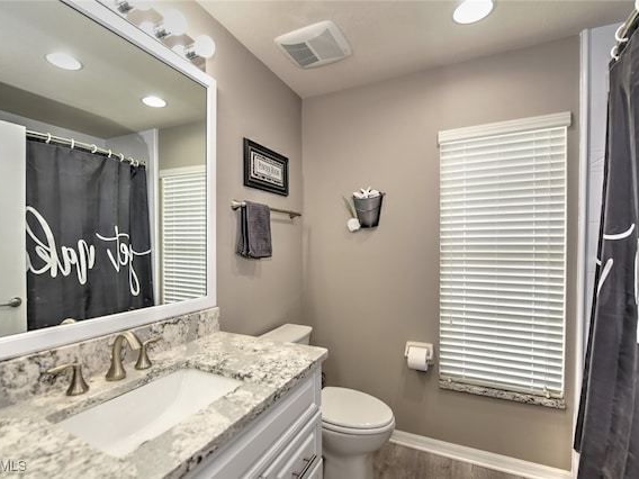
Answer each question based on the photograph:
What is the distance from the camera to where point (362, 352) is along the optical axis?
83.5 inches

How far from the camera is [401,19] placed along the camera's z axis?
1506 millimetres

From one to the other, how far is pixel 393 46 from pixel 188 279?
1.67 metres

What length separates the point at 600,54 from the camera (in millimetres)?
1602

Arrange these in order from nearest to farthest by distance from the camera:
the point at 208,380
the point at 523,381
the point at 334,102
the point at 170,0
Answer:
the point at 208,380, the point at 170,0, the point at 523,381, the point at 334,102

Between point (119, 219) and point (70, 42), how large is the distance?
572mm

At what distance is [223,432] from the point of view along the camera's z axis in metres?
0.67

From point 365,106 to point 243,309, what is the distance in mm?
1589

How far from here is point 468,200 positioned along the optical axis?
1872 millimetres

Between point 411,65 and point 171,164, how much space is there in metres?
1.57

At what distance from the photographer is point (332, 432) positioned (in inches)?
58.3

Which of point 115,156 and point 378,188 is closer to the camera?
point 115,156

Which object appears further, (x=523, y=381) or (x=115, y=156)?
(x=523, y=381)

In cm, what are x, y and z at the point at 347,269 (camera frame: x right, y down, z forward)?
(19, 21, 217)

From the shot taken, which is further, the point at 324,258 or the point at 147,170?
the point at 324,258

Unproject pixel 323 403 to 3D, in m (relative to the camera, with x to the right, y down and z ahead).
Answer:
(0.02, 0.91, 1.68)

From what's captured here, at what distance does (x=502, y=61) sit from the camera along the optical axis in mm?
1802

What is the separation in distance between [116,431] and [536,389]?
2.04 meters

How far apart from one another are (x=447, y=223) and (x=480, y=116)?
67cm

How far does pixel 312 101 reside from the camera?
2.29 metres

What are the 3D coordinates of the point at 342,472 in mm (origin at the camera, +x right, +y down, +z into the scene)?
(115, 1194, 1539)

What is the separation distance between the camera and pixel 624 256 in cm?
107

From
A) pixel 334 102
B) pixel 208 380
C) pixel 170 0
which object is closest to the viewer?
pixel 208 380
